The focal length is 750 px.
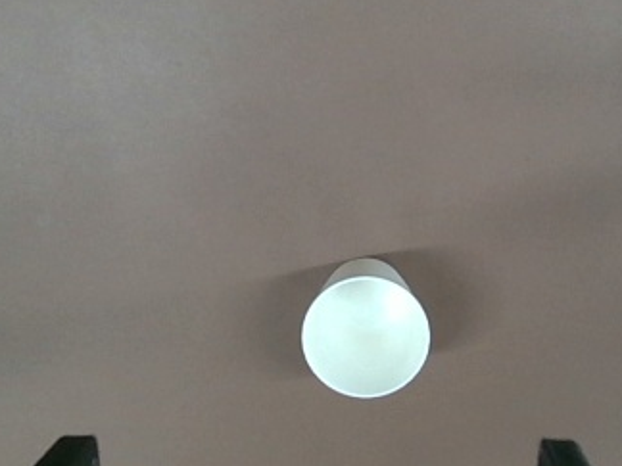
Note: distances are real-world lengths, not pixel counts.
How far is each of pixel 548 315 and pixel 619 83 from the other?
0.555 feet

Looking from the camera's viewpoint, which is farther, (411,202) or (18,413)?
(18,413)

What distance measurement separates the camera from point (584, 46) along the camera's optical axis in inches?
18.85

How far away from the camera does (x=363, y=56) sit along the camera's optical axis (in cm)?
49.2

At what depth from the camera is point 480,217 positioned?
20.14 inches

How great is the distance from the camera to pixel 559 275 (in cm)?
51.7

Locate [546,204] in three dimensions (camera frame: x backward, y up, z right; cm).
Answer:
(-50.6, 2.0, 16.3)

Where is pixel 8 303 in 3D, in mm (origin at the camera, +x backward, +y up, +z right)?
(-554, -51, -217)

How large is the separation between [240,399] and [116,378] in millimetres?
93

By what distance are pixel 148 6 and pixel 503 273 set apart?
0.995ft

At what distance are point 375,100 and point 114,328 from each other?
0.249 m

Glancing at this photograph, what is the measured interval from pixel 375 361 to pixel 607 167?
0.687ft

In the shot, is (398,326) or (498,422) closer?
(398,326)

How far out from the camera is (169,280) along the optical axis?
54.0 centimetres

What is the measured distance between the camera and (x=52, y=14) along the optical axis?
1.647 feet

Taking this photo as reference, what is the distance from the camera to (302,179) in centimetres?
51.5

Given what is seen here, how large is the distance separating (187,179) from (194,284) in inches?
3.00

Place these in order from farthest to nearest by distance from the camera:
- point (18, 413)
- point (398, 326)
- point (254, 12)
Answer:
point (18, 413) > point (254, 12) > point (398, 326)

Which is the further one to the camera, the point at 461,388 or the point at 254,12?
the point at 461,388

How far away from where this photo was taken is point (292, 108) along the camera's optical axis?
1.654 ft

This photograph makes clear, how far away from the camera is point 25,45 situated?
508 millimetres

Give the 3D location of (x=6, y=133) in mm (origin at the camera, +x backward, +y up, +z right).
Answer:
(-524, 69, -209)

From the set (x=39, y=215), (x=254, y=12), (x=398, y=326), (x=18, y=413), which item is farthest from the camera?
(x=18, y=413)
